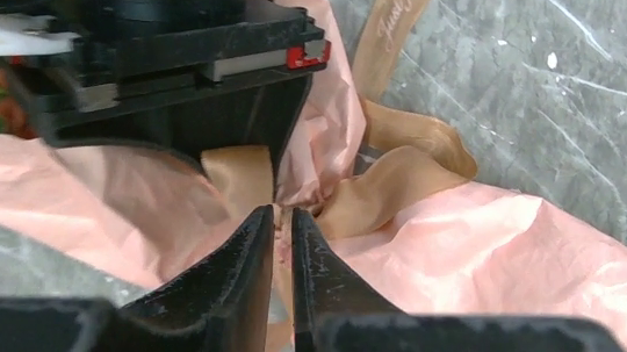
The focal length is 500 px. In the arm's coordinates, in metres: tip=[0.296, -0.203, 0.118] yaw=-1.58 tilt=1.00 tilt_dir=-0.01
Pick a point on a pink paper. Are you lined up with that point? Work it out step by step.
Pink paper: at (480, 252)
Spot straight below the gripper: (290, 217)
Gap right in the image: about 0.080 m
Gap up in the image: about -0.013 m
Image right, in the arm's axes = (cos(yaw), sin(yaw)) = (cos(-1.58), sin(-1.58)) = (-0.009, -1.000)
Image up, in the arm's axes = (-sin(yaw), cos(yaw)) = (1.000, -0.009)
Move = gap right * image right + gap up * image up = 0.080 * (-0.009, -1.000) + (-0.013) * (1.000, -0.009) = (-0.014, -0.080) m
Goal = tip + move = (0.296, -0.203) + (-0.014, -0.080) = (0.282, -0.283) m
Distance to move = sqrt((-0.014)^2 + (-0.080)^2) = 0.081 m
Lined up (within 0.02 m)? 0.081 >= 0.02, so no
